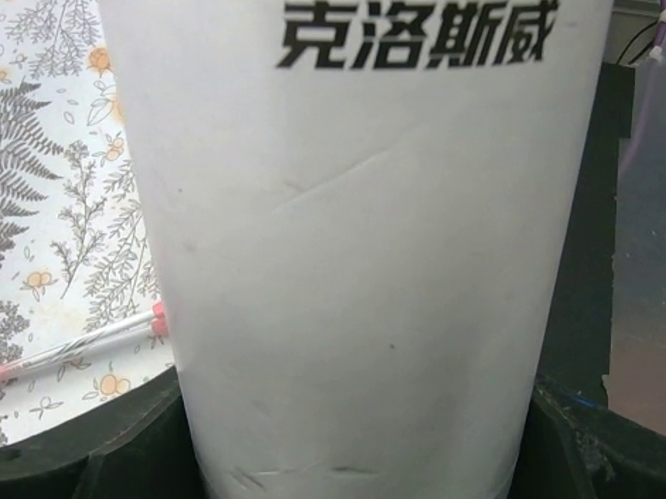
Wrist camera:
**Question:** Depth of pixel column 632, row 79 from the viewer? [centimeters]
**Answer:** approximately 42.1 cm

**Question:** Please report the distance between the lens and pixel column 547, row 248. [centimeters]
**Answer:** approximately 6.9 cm

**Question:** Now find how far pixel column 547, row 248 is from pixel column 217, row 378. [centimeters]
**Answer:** approximately 4.7 cm

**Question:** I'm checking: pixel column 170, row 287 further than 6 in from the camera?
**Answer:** no

